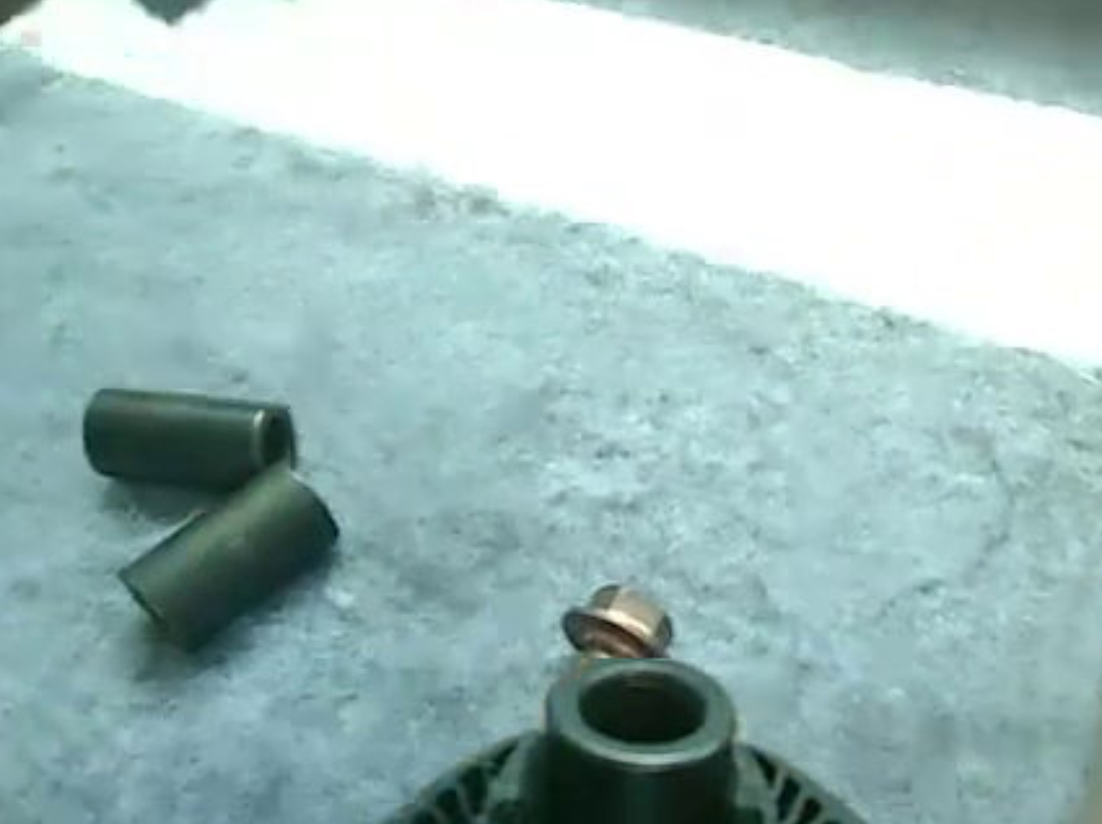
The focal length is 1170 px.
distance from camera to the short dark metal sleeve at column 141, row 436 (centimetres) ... 22
